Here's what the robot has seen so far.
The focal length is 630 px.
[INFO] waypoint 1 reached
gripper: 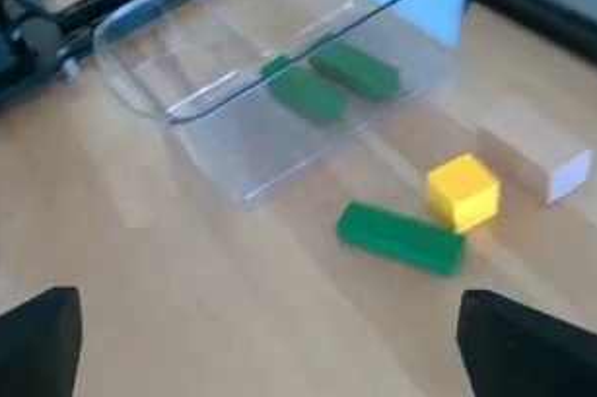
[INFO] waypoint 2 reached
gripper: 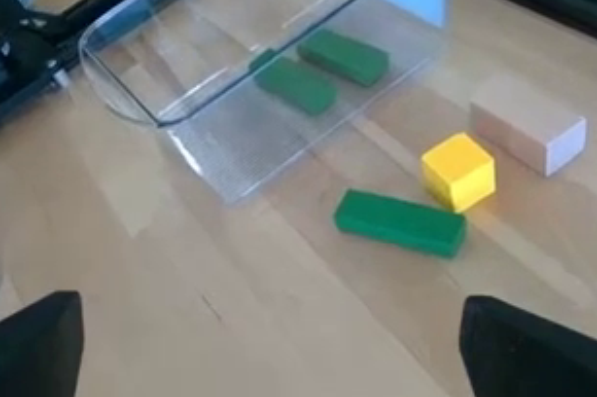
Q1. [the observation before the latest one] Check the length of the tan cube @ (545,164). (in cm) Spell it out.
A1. seven centimetres

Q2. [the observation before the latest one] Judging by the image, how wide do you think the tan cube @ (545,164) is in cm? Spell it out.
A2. four centimetres

